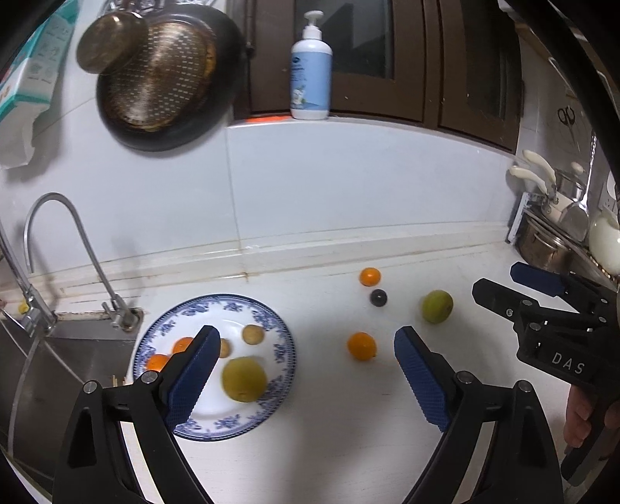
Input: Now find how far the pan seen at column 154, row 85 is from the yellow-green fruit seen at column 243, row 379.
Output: Close to 35.0 centimeters.
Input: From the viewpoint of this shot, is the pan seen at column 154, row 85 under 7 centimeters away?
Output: no
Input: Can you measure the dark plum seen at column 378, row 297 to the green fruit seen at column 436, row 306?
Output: 8.7 centimeters or so.
